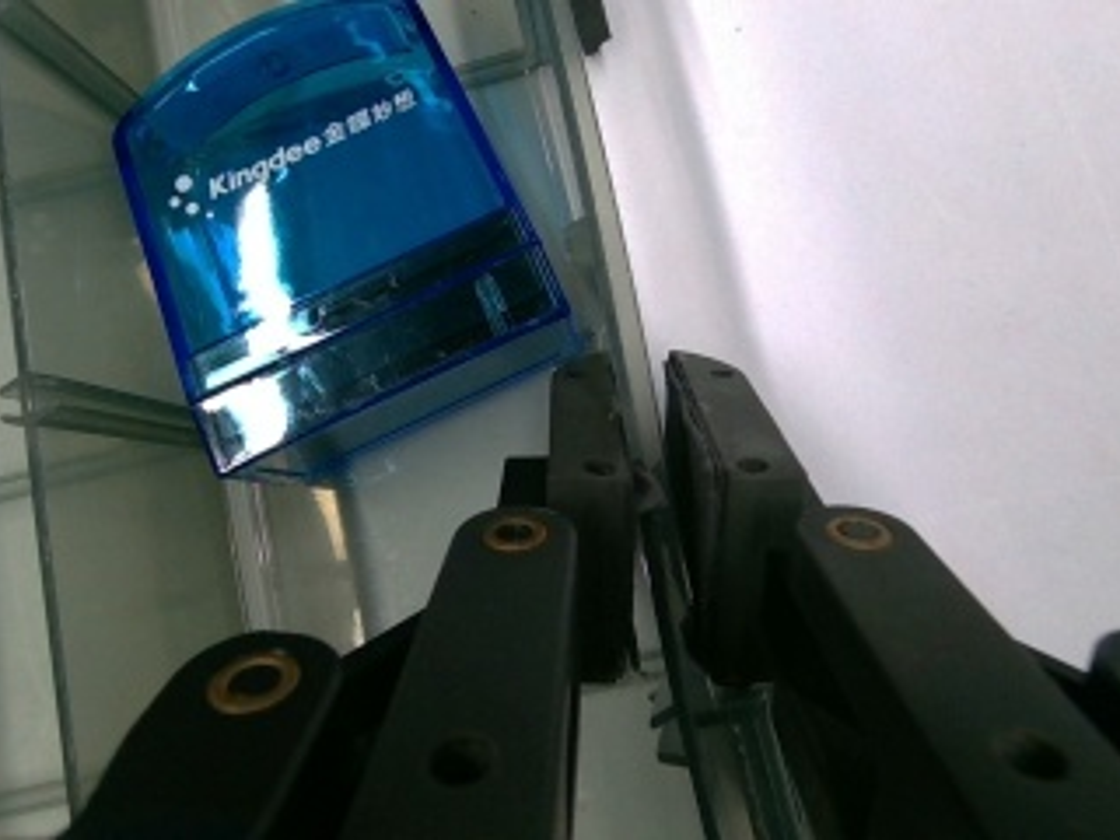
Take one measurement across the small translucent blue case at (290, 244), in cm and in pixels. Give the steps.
Physical size ≈ 4.9 cm
Edge pixels: (161, 306), (493, 148)
Size in the image = √((493 − 161)² + (306 − 148)²) = 368 px
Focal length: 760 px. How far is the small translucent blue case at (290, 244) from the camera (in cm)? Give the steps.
Depth = focal length × physical size / size in the image = 760 × 4.9 / 368 = 10.1 cm
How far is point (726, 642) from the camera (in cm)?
7.9
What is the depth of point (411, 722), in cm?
5.2
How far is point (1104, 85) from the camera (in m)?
0.114
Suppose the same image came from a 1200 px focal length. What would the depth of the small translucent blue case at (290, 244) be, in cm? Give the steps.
Depth = focal length × physical size / size in the image = 1200 × 4.9 / 368 = 16.0 cm
